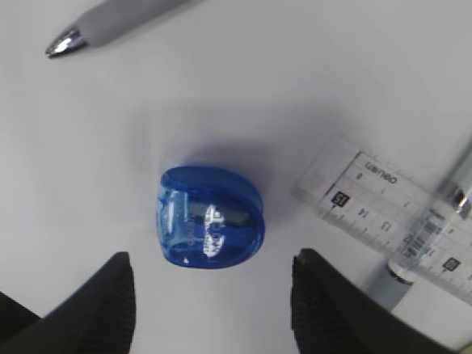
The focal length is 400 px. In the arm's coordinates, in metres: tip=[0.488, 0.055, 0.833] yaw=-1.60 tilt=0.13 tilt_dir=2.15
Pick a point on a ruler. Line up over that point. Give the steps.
Ruler: at (395, 218)
Spot straight below the gripper: (217, 220)
Gap right in the picture ~ 0.062 m
Gap up in the picture ~ 0.001 m
Picture right, in the arm's axes = (cos(yaw), sin(yaw)) = (cos(-1.60), sin(-1.60)) = (-0.029, -1.000)
Picture up, in the arm's axes = (-sin(yaw), cos(yaw)) = (1.000, -0.029)
Move = gap right * picture right + gap up * picture up = 0.062 * (-0.029, -1.000) + 0.001 * (1.000, -0.029) = (-0.001, -0.062) m
New position = tip + move = (0.488, 0.055) + (-0.001, -0.062) = (0.487, -0.007) m
Length of the move = sqrt((-0.001)**2 + (-0.062)**2) = 0.062 m
Lined up to begin with (within 0.02 m)? 0.062 >= 0.02, so no
